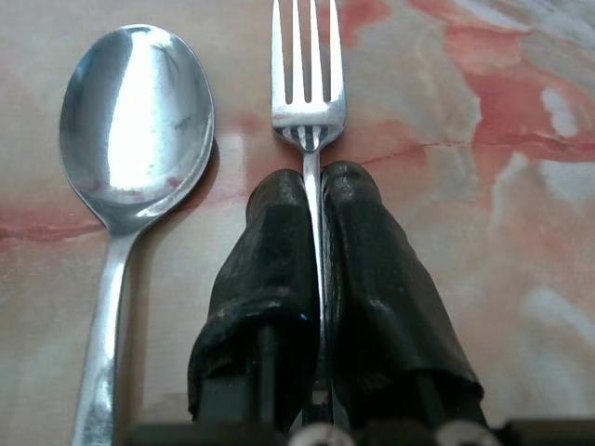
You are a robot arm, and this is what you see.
### Estimate how far from the lens the polished steel fork at (309, 114) is. I need it in inches. Use a full sentence.
Looking through the camera, the polished steel fork at (309, 114) is about 4.8 inches away.

### Estimate how far from the lens the steel spoon at (130, 120) is. I need it in inches. Use a full sentence.
Looking through the camera, the steel spoon at (130, 120) is about 4.1 inches away.

### Estimate how far from the lens the spot at pixel (297, 64) is. I need it in inches. Use a full sentence.
Looking through the camera, the spot at pixel (297, 64) is about 5.2 inches away.

### Estimate how far from the lens the spot at pixel (170, 395) is. I need it in inches. Use a full sentence.
Looking through the camera, the spot at pixel (170, 395) is about 3.1 inches away.

### Estimate how far from the lens the spot at pixel (484, 285) is. I need it in inches. Use a full sentence.
Looking through the camera, the spot at pixel (484, 285) is about 4.0 inches away.

### Estimate how far from the lens the spot at pixel (322, 146) is. I need it in inches. Use a full sentence.
Looking through the camera, the spot at pixel (322, 146) is about 4.8 inches away.

### Looking at this photo, is the spot at pixel (178, 146) or the spot at pixel (484, 67) farther from where the picture was taken? Use a full sentence.
Between the spot at pixel (178, 146) and the spot at pixel (484, 67), the object deeper in the scene is the spot at pixel (484, 67).

### How far does the camera sit from the spot at pixel (422, 130)? I need it in inches. Use a full sentence.
Looking through the camera, the spot at pixel (422, 130) is about 5.0 inches away.

